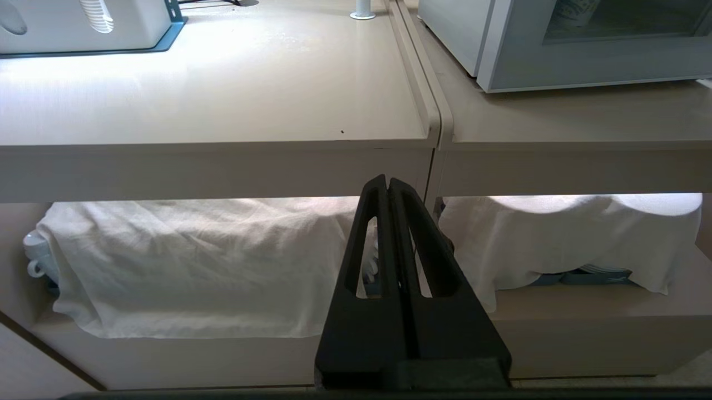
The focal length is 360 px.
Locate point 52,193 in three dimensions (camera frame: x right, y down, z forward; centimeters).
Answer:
(-42.0, -1.8, 49.9)

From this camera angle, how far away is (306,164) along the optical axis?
18.65 inches

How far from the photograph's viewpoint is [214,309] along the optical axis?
0.813 metres

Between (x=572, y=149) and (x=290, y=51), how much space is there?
1.597 ft

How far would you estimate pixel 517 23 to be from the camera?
1.491ft

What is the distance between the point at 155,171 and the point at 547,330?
2.905 feet

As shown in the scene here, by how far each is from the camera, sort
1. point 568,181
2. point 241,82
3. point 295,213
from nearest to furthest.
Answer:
point 568,181, point 241,82, point 295,213

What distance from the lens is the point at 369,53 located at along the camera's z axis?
0.645m

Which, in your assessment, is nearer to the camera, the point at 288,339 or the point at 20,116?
the point at 20,116

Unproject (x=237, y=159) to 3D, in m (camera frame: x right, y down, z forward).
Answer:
(-0.151, -0.059, 0.464)

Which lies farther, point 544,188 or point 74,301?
point 74,301

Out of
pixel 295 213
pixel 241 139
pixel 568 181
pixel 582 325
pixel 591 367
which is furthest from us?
pixel 591 367

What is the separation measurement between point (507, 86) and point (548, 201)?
0.327 meters

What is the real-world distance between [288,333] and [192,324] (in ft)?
0.706

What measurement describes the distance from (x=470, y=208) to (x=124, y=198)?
2.107 feet

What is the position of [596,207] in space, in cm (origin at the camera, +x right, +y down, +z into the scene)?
(49.3, 0.3, 73.7)

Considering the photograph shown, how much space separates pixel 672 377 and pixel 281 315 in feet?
3.933

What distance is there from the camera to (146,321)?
2.637 ft

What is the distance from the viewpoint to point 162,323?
80.2 centimetres

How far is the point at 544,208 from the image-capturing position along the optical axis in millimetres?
729

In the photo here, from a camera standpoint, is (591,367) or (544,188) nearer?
(544,188)

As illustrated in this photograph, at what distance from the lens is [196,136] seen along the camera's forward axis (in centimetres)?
45.3

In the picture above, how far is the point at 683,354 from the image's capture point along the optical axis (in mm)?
980
